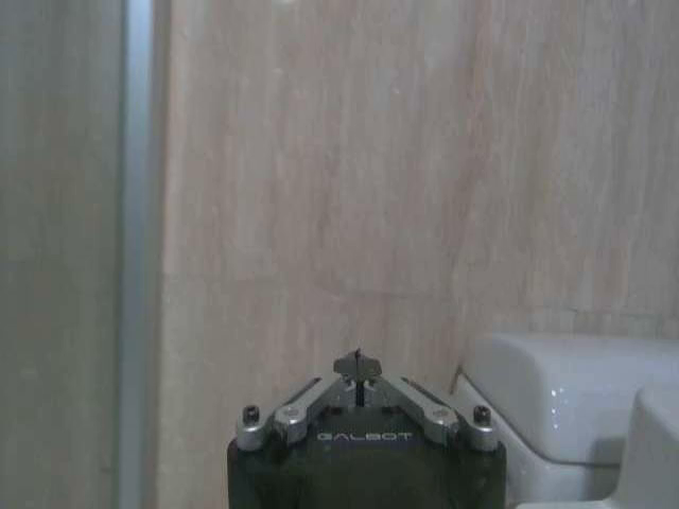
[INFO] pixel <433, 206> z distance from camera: 45.5 centimetres
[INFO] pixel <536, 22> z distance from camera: 45.9 centimetres
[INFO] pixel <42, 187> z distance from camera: 35.6 centimetres
